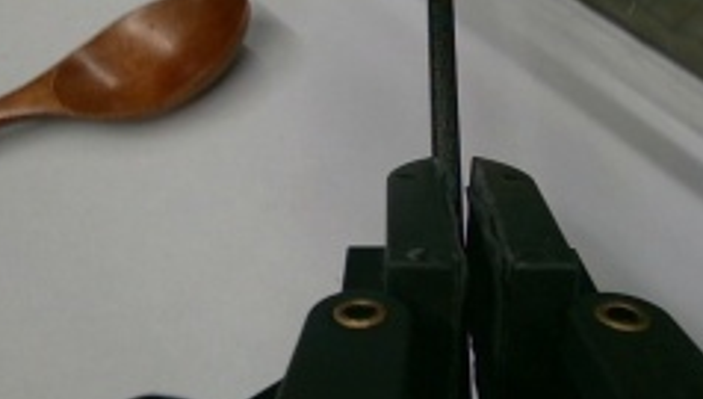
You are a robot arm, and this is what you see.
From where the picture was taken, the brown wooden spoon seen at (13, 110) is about eight inches away.
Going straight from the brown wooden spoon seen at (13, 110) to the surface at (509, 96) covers six inches.
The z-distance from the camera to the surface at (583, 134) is seven inches.
